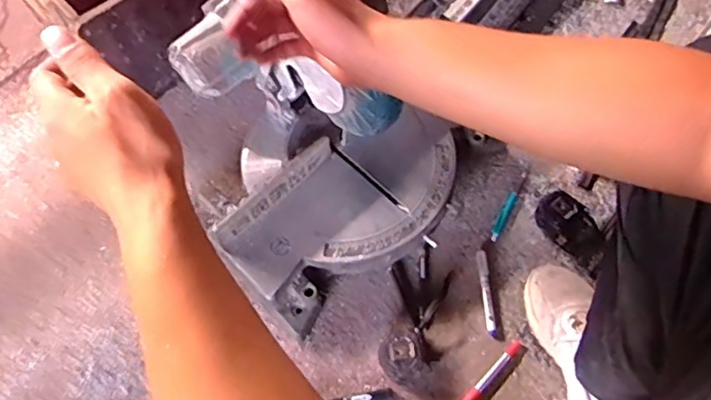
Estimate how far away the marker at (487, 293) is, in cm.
91.9
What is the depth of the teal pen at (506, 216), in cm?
97.9
